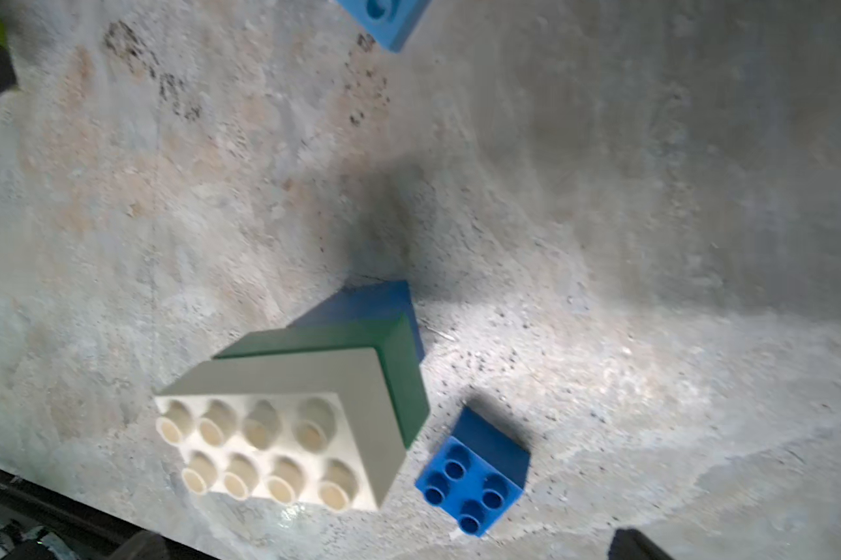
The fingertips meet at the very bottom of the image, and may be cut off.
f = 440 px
Give the fingertip-relative position of the green block near 410,393, gripper frame. Give it in m.

0.01 meters to the right, 0.01 meters up, 0.04 meters forward

How far in front of the end effector tip, along its axis, is the dark blue square brick near 471,482 in m?

0.06 meters

Lateral offset, tool tip to the dark blue square brick near 471,482 in m?

0.03 meters to the right

